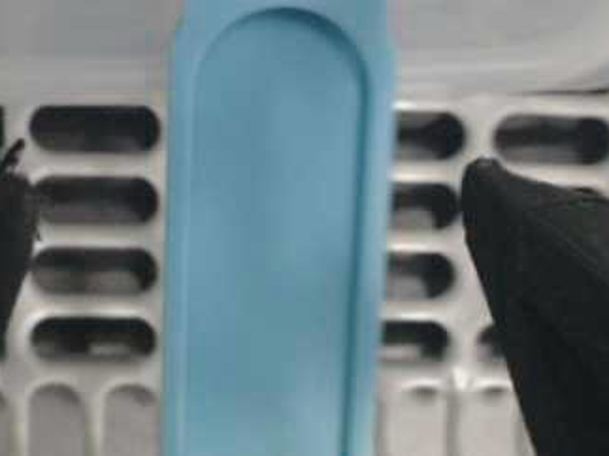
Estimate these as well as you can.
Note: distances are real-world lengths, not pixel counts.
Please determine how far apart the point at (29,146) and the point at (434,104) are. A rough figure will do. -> About 3 inches
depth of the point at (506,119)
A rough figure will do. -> About 8 inches
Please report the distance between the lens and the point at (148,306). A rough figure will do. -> About 9 inches
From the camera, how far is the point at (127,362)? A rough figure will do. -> About 9 inches
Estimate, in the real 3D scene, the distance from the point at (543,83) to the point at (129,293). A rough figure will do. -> About 3 inches
